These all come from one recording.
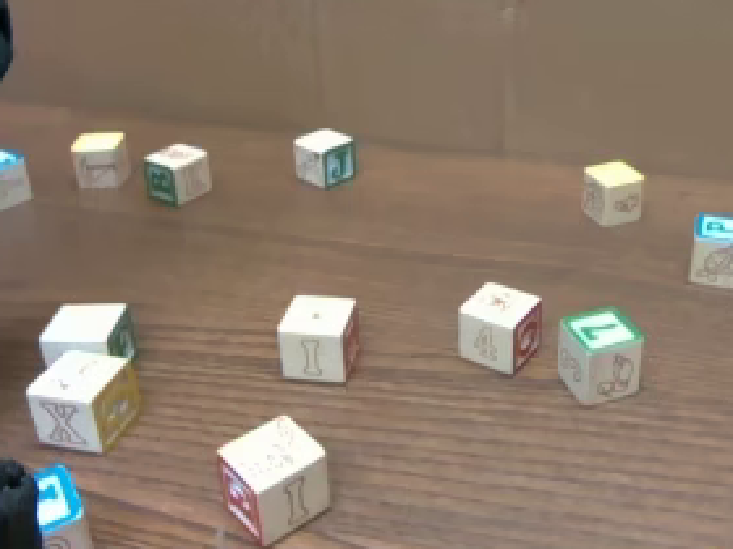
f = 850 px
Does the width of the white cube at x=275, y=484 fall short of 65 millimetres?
yes
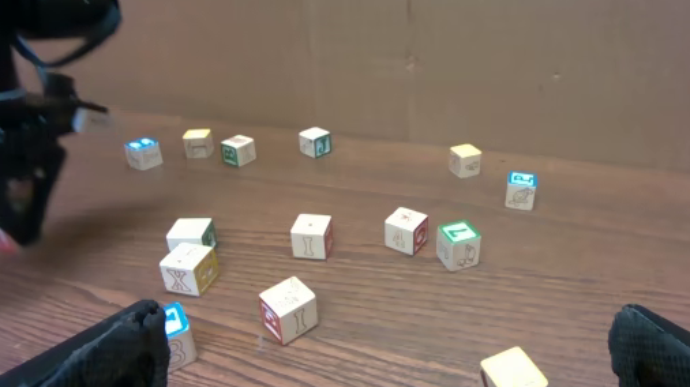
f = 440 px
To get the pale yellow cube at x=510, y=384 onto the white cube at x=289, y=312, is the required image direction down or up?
up
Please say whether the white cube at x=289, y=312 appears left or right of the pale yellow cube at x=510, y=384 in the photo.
left
